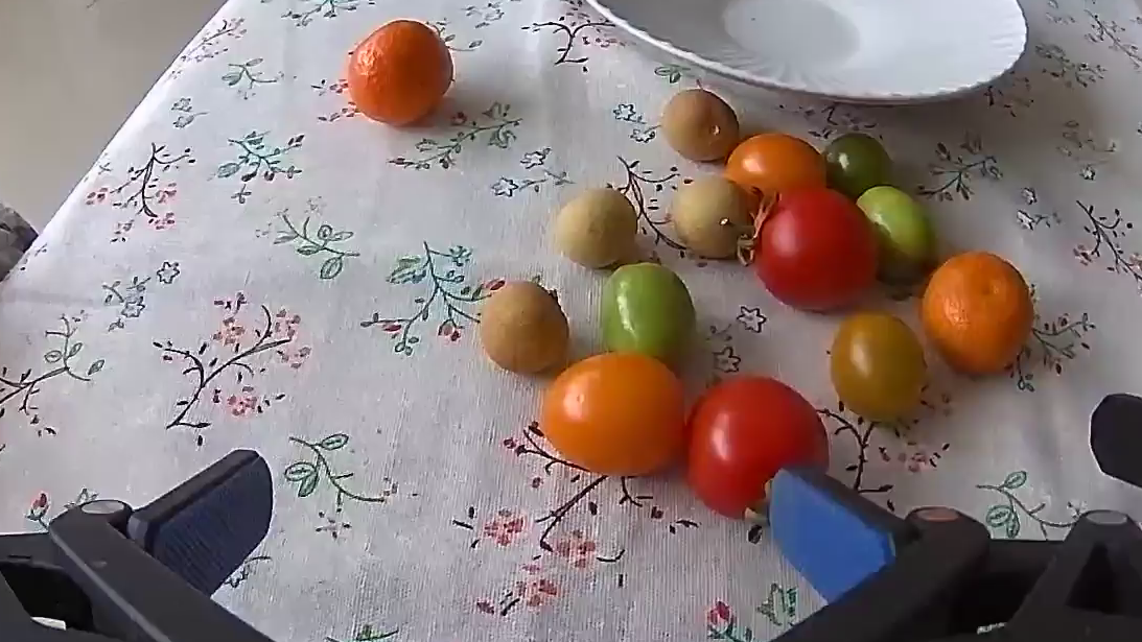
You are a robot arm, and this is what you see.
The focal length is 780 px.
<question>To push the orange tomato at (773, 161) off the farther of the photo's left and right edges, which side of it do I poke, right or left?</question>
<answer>Right.</answer>
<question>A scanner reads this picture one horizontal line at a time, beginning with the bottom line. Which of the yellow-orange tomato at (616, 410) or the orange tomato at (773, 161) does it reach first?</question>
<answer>The yellow-orange tomato.</answer>
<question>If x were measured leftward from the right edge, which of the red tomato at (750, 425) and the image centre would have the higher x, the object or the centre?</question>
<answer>The centre.</answer>
